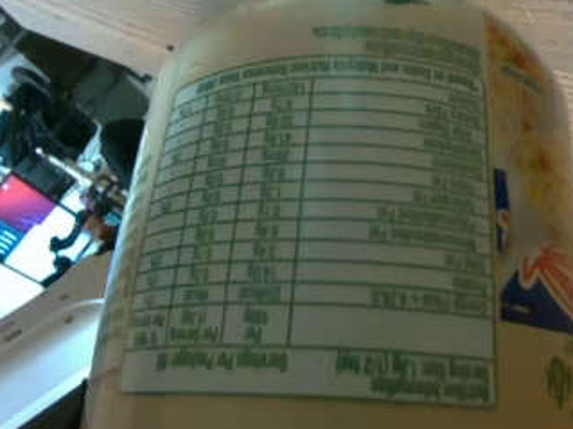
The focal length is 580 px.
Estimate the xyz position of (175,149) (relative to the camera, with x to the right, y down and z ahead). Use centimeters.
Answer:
(-1.5, -0.9, 8.0)

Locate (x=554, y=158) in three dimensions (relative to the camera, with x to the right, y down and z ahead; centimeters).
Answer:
(3.8, -0.8, 7.9)

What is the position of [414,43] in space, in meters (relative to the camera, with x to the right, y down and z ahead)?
(0.017, -0.023, 0.075)

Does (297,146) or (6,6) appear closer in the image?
(297,146)

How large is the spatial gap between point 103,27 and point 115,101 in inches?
110.63

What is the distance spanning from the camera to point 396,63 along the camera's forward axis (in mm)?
74

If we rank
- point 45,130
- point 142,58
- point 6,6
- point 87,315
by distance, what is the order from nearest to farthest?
point 87,315, point 142,58, point 6,6, point 45,130

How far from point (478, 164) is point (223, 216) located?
1.27 inches

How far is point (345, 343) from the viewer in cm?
6.2

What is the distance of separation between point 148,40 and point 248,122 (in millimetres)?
475

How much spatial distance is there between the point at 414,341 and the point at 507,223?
0.020 metres

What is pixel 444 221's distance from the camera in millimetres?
67

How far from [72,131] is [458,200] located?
3.355m

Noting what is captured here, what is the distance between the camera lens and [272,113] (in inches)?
2.90

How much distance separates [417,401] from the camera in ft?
0.196

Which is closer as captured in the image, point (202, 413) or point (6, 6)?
point (202, 413)

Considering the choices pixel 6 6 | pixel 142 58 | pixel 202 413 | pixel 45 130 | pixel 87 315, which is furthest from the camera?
pixel 45 130

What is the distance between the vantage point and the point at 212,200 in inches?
2.86

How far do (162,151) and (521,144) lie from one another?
49mm

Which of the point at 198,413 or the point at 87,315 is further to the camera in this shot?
the point at 87,315

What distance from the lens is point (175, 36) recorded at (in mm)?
463

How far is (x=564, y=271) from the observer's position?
7.2cm

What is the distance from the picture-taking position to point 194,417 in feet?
0.210
